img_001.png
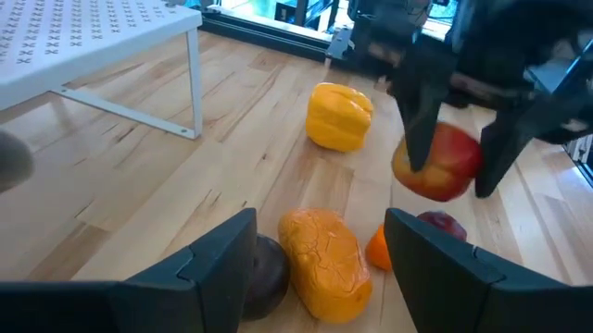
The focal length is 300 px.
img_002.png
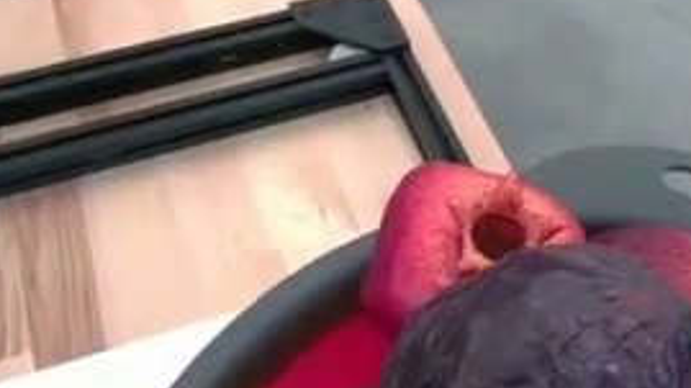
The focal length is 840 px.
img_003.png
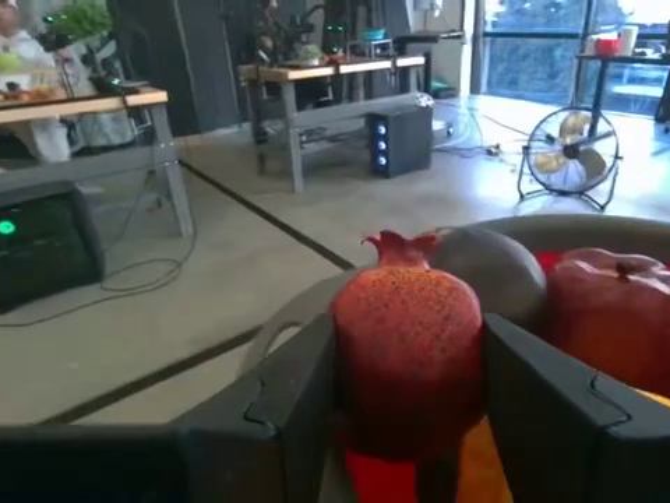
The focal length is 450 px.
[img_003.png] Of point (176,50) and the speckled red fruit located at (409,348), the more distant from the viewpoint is point (176,50).
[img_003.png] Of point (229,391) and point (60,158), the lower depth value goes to point (229,391).
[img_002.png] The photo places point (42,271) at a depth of 47.7cm.
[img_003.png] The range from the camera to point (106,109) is 247.7cm.
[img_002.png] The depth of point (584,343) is 9.8cm.
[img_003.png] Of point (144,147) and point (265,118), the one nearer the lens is point (144,147).
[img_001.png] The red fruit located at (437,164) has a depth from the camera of 19.5cm.
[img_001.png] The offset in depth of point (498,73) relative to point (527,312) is 15.8cm.
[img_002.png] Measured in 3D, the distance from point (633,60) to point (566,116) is 23.4cm.
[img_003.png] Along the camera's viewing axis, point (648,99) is 404.8cm out.
